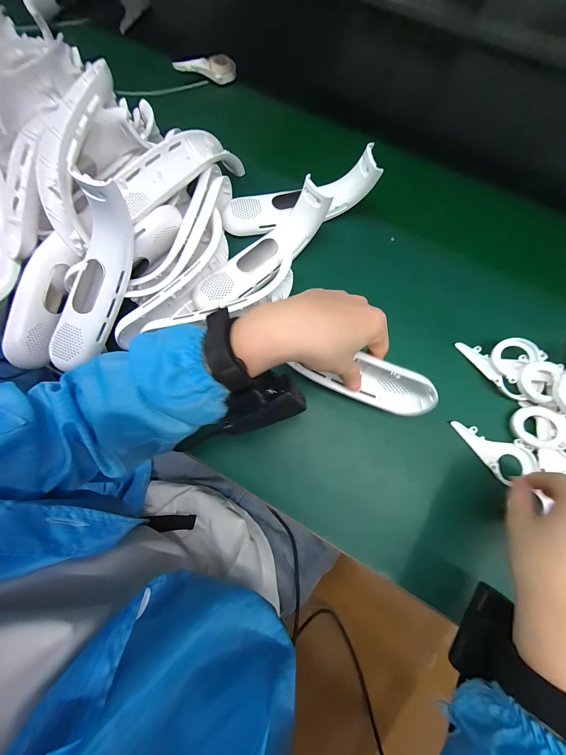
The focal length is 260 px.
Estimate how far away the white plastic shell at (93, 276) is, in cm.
27.9
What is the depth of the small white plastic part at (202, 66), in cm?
42.8
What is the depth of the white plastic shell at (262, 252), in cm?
32.0
